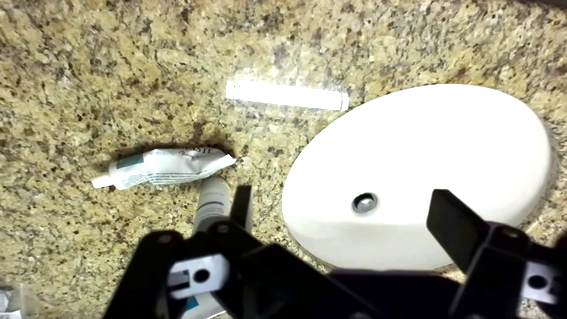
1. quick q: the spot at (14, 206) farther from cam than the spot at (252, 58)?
Yes
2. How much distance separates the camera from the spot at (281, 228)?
Around 482 millimeters
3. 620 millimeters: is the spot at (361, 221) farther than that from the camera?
No
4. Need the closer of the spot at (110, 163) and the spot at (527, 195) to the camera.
The spot at (110, 163)
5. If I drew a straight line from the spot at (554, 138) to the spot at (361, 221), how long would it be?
Around 288 millimeters
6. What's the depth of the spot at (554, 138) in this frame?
Around 450 millimeters
